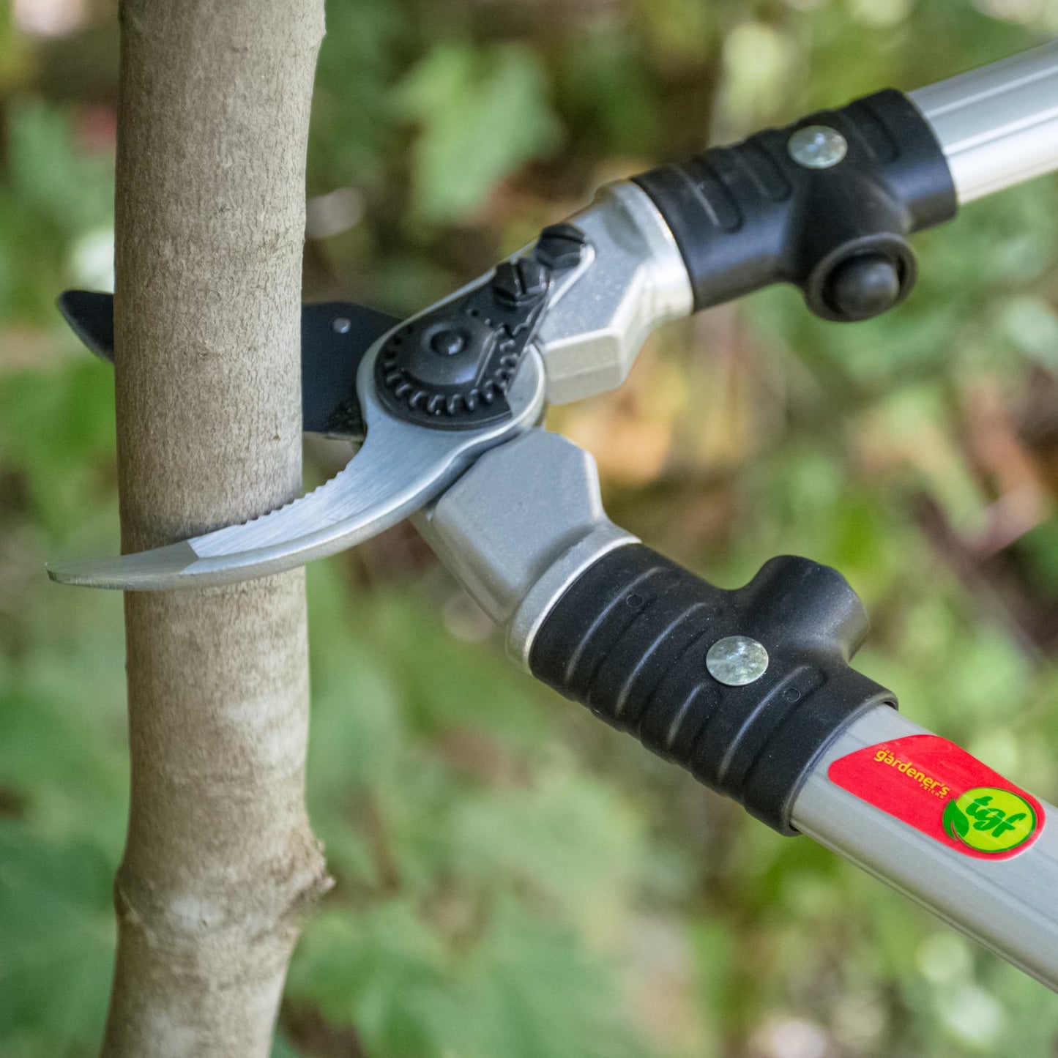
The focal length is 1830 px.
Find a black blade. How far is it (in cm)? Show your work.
Location: (318, 354)
Edges: (61, 312), (356, 366)
Size in the image = sqrt((356 - 61)^2 + (366 - 312)^2) = 300 px
True size ≈ 7.4 cm
Distance from the camera = focal length * true size / size in the image = 1830 * 7.4 / 300 = 45.1 cm
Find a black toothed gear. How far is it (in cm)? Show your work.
Location: (463, 351)
Edges: (396, 414), (548, 270)
Size in the image = sqrt((548 - 396)^2 + (414 - 270)^2) = 209 px
True size ≈ 5.1 cm
Distance from the camera = focal length * true size / size in the image = 1830 * 5.1 / 209 = 44.7 cm
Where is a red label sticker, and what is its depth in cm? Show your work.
Location: (944, 796)
Edges: (842, 758), (1039, 834)
Size in the image = sqrt((1039 - 842)^2 + (834 - 758)^2) = 211 px
True size ≈ 4.4 cm
Distance from the camera = focal length * true size / size in the image = 1830 * 4.4 / 211 = 38.2 cm
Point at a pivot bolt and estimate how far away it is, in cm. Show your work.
Location: (736, 660)
Edges: (706, 662), (767, 659)
Size in the image = sqrt((767 - 706)^2 + (662 - 659)^2) = 61 px
True size ≈ 1.3 cm
Distance from the camera = focal length * true size / size in the image = 1830 * 1.3 / 61 = 39.0 cm
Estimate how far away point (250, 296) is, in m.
0.357
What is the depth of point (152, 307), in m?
0.357
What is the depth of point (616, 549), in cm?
41.4
